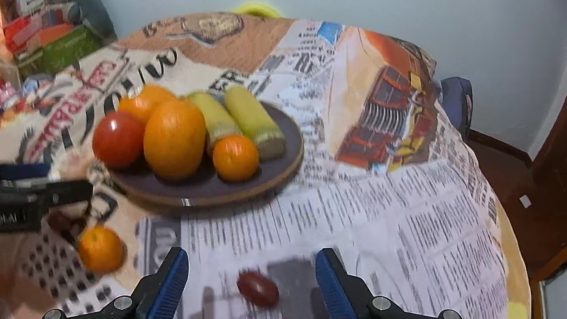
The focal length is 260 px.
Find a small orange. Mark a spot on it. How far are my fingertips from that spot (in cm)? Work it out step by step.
Where the fingertips would meet: pixel (252, 261), depth ≈ 12.9 cm
Small orange: pixel (236, 157), depth ≈ 19.1 cm
Ahead = object depth - fingertip depth = 19.1 - 12.9 = 6.2 cm
Right of the fingertips ≈ -1.2 cm
Down from the fingertips ≈ -6.2 cm
Total distance = √(ahead² + right² + down²) = √(6.2² + (-1.2)² + (-6.2)²) = 8.8 cm
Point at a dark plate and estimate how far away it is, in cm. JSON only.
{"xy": [203, 188], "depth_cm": 19.8}
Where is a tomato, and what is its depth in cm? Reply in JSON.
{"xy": [117, 142], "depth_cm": 17.4}
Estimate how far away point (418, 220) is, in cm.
18.0
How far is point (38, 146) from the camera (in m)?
0.259
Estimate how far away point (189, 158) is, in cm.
18.2
